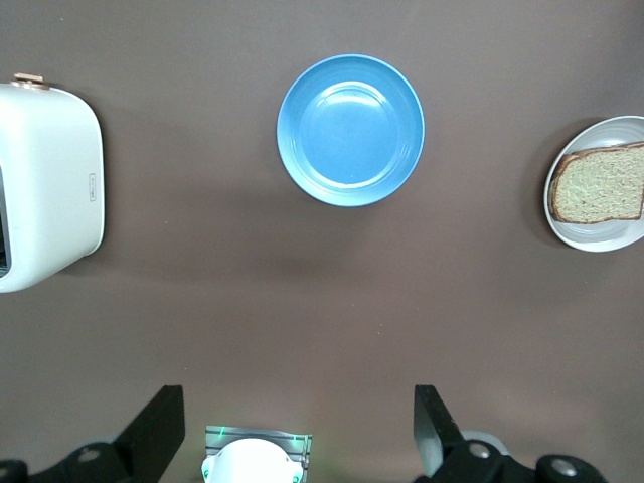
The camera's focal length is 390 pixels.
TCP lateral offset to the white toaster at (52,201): 12 in left
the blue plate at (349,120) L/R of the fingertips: right
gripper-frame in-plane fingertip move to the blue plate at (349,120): 2 in right, 8 in up
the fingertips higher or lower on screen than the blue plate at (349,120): lower
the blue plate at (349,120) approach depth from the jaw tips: 15 in
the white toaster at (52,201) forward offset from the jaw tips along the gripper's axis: 11 in
